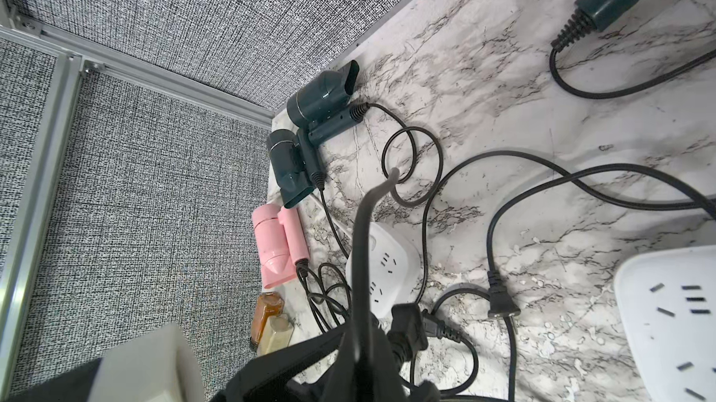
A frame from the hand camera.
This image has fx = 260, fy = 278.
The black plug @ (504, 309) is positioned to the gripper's right.
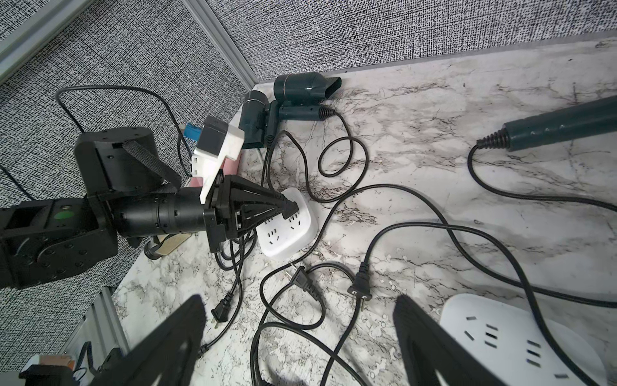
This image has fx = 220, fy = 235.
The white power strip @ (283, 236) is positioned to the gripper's left.
